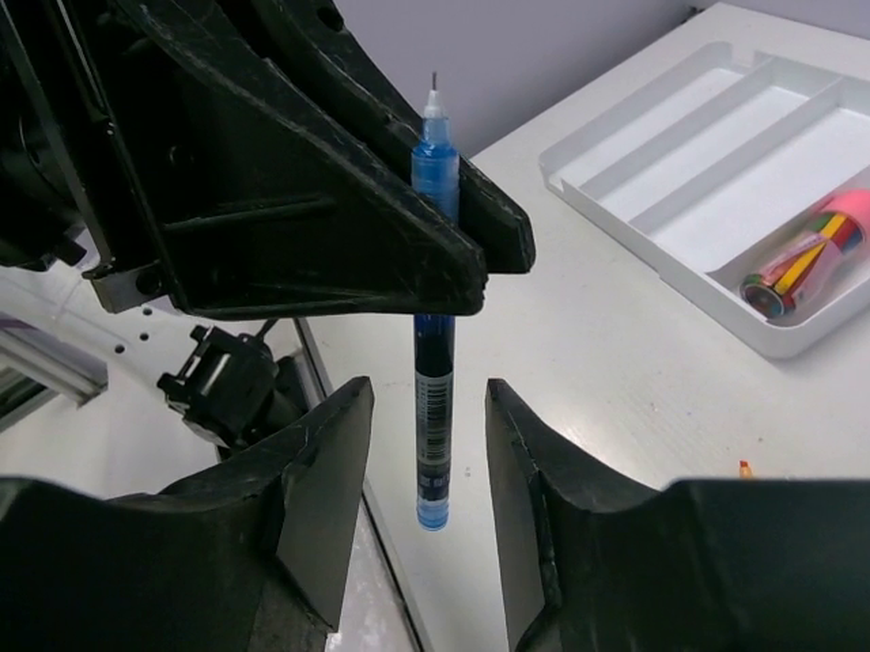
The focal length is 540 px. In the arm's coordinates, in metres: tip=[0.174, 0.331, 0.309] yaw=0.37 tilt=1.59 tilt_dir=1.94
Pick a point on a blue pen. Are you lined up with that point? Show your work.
Blue pen: at (432, 159)
Going straight down, the gripper lands at: (425, 390)
Error right in the picture ~ 0.027 m
Error up in the picture ~ 0.009 m
Picture right, in the arm's axes = (cos(yaw), sin(yaw)) = (cos(0.37), sin(0.37)) = (0.932, 0.362)
Picture up, in the arm's axes = (-sin(yaw), cos(yaw)) = (-0.362, 0.932)
Move = error right * picture right + error up * picture up = 0.027 * (0.932, 0.362) + 0.009 * (-0.362, 0.932) = (0.022, 0.018) m
Goal = tip + move = (0.174, 0.331) + (0.022, 0.018) = (0.196, 0.349) m
Distance to move = sqrt(0.022**2 + 0.018**2) = 0.028 m
Lined up (within 0.02 m)? 0.028 >= 0.02, so no
